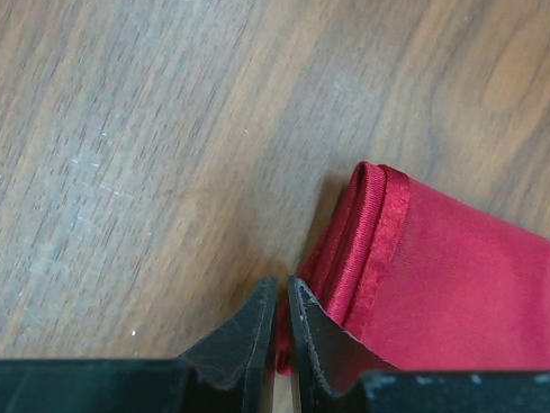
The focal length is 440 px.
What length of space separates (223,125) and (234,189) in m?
0.022

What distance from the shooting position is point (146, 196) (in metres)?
0.149

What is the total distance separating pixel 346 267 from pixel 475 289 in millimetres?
51

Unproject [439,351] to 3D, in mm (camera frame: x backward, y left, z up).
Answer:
(-152, -58, -51)

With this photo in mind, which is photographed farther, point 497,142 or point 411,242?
point 497,142

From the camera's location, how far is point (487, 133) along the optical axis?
0.167 metres

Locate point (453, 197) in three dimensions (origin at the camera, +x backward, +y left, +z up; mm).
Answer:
(-167, -68, 3)

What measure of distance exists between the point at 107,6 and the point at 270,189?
3.06 inches

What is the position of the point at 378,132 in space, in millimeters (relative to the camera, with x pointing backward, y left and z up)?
(-160, -37, 27)

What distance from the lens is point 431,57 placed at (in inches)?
6.36

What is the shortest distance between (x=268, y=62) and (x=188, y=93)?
29mm

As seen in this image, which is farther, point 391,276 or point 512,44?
point 512,44

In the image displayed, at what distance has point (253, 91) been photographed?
5.99 inches

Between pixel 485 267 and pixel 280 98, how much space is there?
0.092 meters

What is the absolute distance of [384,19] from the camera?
15.8 cm

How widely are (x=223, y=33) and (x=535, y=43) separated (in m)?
0.117

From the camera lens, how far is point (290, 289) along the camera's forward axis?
137mm

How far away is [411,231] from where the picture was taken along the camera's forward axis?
14.3cm

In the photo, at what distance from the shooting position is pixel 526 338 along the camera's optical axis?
157mm

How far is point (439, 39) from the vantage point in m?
0.162

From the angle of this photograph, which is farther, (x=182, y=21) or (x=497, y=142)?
(x=497, y=142)
